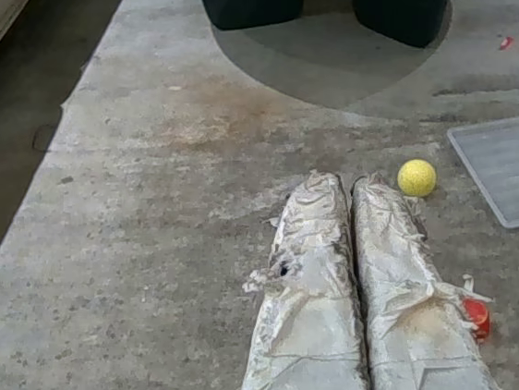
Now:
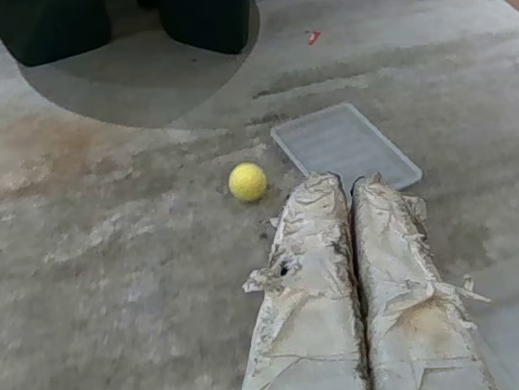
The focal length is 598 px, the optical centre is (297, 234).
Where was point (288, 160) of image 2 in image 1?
[461, 164]
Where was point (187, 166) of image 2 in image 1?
[356, 151]
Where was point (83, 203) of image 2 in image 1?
[252, 168]
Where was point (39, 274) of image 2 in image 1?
[203, 227]
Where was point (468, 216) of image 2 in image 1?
out of view
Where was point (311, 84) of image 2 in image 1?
[496, 91]
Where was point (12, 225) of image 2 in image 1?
[185, 176]
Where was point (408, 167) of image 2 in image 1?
out of view
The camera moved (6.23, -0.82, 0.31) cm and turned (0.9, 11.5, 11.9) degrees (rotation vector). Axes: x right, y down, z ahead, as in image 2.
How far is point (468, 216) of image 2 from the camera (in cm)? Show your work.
Match in image 1: out of view, so can't triangulate
Estimated depth ≈ 100.2 cm
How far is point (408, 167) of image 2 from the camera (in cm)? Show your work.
Match in image 1: out of view, so can't triangulate
Estimated depth ≈ 108.5 cm
